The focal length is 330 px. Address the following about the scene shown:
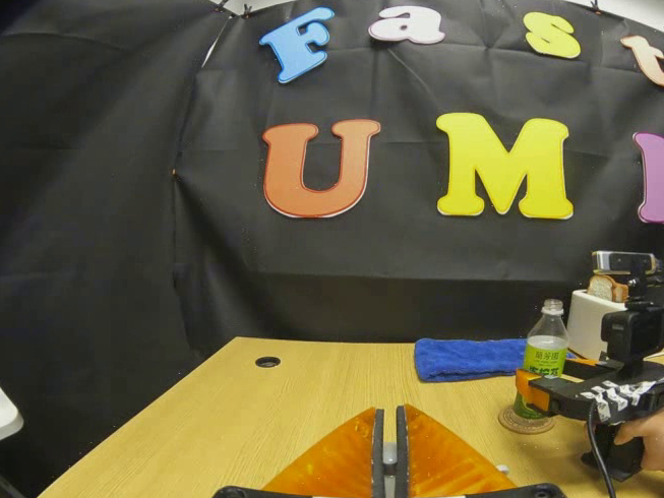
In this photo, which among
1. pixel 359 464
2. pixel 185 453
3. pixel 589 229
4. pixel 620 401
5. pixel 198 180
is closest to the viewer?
pixel 359 464

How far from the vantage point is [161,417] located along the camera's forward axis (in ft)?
1.231

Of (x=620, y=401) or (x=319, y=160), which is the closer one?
(x=620, y=401)

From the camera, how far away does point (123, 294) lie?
2.208ft

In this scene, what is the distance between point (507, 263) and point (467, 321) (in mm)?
178

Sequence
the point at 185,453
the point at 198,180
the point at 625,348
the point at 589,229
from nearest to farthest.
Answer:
the point at 625,348
the point at 185,453
the point at 589,229
the point at 198,180

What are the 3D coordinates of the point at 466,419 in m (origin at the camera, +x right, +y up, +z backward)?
(0.184, -0.276, -0.375)

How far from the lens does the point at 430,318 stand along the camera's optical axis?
0.693 meters

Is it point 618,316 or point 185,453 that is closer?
point 618,316

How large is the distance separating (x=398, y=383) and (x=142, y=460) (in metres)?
0.439

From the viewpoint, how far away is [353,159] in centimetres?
77.3

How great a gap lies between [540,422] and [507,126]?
729 millimetres

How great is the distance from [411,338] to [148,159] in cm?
86.3

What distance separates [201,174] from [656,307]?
98.0 cm

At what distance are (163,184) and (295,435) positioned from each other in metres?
0.773

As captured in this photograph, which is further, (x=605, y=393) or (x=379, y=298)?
(x=379, y=298)

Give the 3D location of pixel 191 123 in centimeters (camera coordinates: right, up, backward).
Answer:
(-43.9, 43.5, -86.1)

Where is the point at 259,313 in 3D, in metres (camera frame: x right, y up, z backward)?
(-0.188, -0.182, -0.802)

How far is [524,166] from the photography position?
65.1 centimetres

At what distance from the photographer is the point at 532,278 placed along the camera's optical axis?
633 mm

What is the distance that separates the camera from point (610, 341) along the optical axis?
0.215 meters

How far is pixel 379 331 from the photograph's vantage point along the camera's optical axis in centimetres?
72.3

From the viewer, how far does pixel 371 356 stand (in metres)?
0.650
